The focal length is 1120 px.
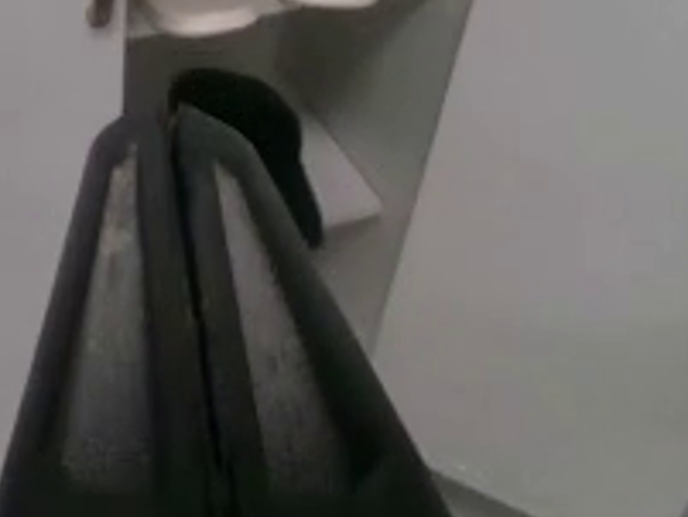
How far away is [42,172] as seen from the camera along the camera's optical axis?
552 mm

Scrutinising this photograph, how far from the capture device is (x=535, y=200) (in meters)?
0.713

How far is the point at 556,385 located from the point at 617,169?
0.181 metres

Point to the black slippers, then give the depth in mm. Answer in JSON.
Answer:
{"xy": [278, 128], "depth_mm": 836}

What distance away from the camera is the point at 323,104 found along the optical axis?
875mm

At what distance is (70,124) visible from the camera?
1.761ft

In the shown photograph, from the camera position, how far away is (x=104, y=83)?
0.531 meters

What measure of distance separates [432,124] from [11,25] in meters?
0.327

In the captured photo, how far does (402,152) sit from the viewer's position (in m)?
0.783

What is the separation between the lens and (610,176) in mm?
685

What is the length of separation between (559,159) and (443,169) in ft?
0.237

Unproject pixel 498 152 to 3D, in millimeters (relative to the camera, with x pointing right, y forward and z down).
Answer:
(87, 702, -64)

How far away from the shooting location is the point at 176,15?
58.3 centimetres

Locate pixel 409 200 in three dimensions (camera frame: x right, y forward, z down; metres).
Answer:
(0.040, 0.789, -0.040)
